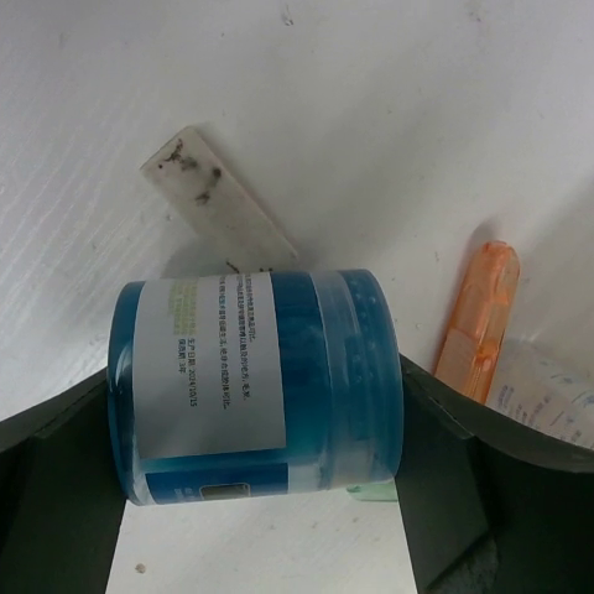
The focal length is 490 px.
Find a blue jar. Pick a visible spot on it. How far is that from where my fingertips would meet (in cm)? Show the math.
Where the fingertips would meet: pixel (263, 363), depth ≈ 14.9 cm
Blue jar: pixel (255, 384), depth ≈ 11.0 cm
Forward = object depth − fingertip depth = 11.0 − 14.9 = -3.9 cm
Right of the fingertips ≈ -0.1 cm
Down from the fingertips ≈ 0.0 cm
Straight-line distance = √(forward² + right² + down²) = √((-3.9)² + (-0.1)² + 0.0²) = 3.9 cm
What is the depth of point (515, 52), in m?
0.168
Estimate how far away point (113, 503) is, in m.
0.118
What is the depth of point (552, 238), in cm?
19.9
